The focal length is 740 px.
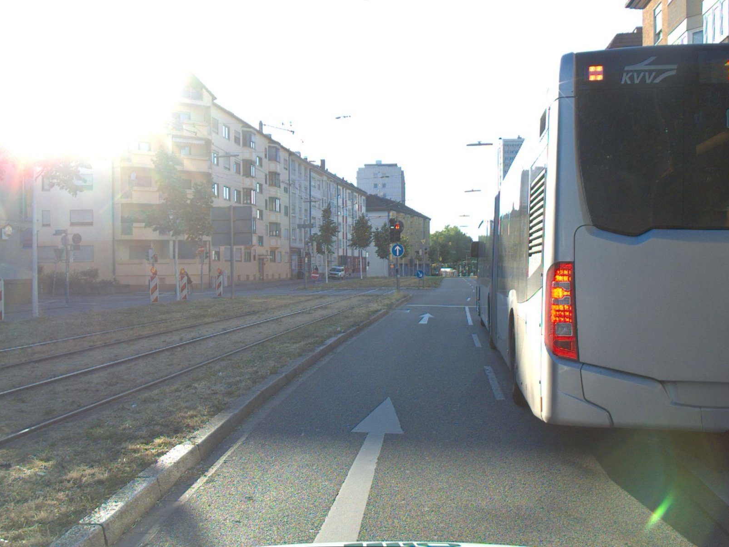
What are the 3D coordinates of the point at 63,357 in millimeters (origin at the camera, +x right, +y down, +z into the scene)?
(-5302, 1403, 12937)

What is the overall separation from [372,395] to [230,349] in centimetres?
554

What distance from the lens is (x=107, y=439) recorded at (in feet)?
20.5

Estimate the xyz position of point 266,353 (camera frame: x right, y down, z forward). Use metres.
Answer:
(-1.63, 1.27, 12.31)

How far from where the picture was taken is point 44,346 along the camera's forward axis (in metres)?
14.8

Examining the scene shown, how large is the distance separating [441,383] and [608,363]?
4.81 m

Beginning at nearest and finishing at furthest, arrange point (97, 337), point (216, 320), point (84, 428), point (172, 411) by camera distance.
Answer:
1. point (84, 428)
2. point (172, 411)
3. point (97, 337)
4. point (216, 320)

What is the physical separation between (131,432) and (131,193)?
181 ft

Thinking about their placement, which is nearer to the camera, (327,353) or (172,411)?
(172,411)

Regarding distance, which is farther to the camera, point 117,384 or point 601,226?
point 117,384

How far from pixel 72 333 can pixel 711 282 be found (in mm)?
15901

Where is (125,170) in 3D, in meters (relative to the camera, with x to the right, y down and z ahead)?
(-19.58, -8.03, 60.33)

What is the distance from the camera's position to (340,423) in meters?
7.38

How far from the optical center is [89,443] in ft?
20.5

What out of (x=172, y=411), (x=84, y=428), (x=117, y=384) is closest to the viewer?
(x=84, y=428)

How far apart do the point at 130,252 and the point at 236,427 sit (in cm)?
5673

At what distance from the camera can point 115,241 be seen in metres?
59.5

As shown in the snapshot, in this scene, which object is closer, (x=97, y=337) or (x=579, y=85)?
(x=579, y=85)

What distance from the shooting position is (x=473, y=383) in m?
9.98

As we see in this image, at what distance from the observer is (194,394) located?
8.29m

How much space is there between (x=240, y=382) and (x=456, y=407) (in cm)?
275

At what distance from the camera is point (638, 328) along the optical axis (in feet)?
17.0

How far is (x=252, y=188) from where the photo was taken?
75.2 meters
